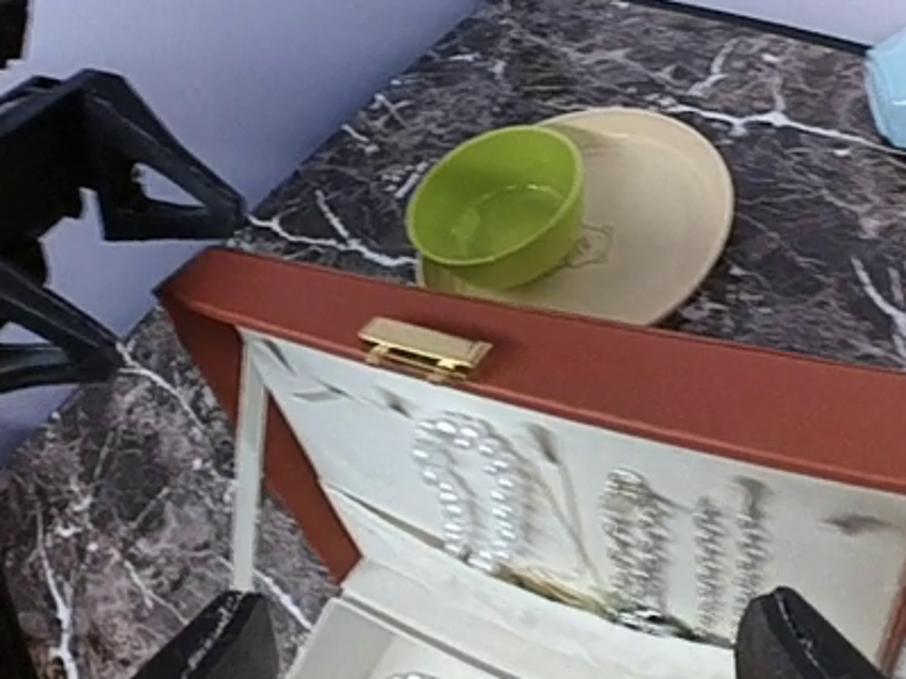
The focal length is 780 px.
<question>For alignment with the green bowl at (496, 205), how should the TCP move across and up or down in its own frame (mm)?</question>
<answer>7 mm to the left / 113 mm down.</answer>
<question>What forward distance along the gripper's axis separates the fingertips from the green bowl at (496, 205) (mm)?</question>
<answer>411 mm.</answer>
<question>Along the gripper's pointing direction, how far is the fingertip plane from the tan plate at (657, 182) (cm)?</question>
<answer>39.3 cm.</answer>
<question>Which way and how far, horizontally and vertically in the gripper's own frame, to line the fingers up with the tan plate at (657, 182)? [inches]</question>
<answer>3.7 in to the right / 3.5 in down.</answer>
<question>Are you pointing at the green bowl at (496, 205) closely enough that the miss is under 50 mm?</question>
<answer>No.</answer>
